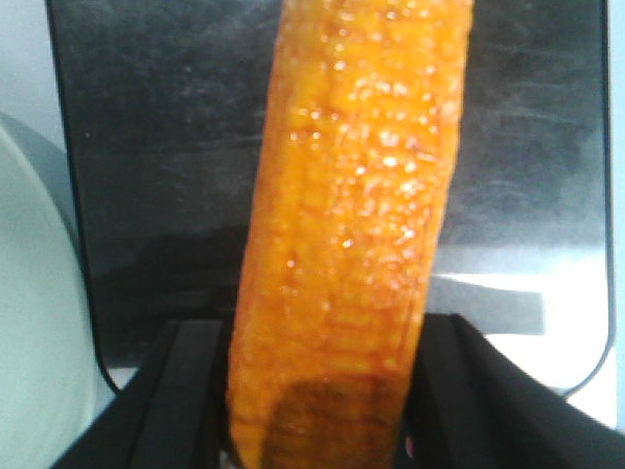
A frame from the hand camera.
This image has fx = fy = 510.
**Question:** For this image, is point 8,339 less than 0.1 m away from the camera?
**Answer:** No.

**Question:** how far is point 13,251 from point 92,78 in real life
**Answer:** Straight line: 0.075 m.

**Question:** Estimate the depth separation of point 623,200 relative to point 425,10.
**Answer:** Around 0.077 m deeper.

